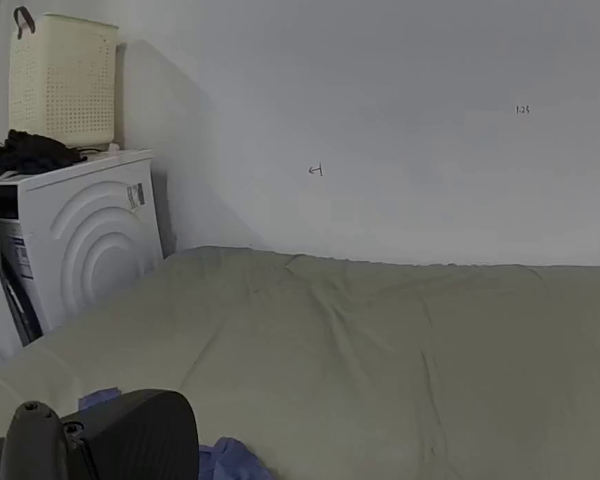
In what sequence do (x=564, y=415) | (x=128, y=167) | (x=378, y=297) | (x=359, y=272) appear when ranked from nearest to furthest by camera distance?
(x=564, y=415)
(x=378, y=297)
(x=359, y=272)
(x=128, y=167)

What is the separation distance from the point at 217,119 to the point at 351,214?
58.2 cm

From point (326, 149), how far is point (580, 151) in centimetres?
79.7

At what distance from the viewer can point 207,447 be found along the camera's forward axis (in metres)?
0.521

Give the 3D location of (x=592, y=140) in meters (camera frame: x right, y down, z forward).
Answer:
(0.844, -0.289, 0.908)

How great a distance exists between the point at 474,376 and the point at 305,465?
31.9cm

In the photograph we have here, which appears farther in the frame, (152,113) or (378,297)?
(152,113)

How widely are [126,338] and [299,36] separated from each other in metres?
0.987

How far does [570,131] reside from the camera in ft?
3.044

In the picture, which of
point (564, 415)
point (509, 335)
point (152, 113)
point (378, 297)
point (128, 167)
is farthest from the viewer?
point (152, 113)

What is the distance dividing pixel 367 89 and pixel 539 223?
2.219ft

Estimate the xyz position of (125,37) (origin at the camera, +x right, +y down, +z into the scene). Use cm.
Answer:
(-77.5, -78.3, 143.2)

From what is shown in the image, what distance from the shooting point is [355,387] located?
0.631 m

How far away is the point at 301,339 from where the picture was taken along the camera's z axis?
2.600ft

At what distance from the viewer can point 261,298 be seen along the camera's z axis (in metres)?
0.988

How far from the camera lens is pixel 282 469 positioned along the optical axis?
484mm

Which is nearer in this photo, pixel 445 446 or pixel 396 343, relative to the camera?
pixel 445 446

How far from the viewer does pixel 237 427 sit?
569 mm

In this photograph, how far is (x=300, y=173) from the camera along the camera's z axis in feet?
4.234

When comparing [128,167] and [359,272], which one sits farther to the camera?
[128,167]

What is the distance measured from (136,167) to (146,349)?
73.2cm

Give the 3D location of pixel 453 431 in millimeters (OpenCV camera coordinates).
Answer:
(200, 281, 497)

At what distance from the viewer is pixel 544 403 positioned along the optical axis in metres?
0.498
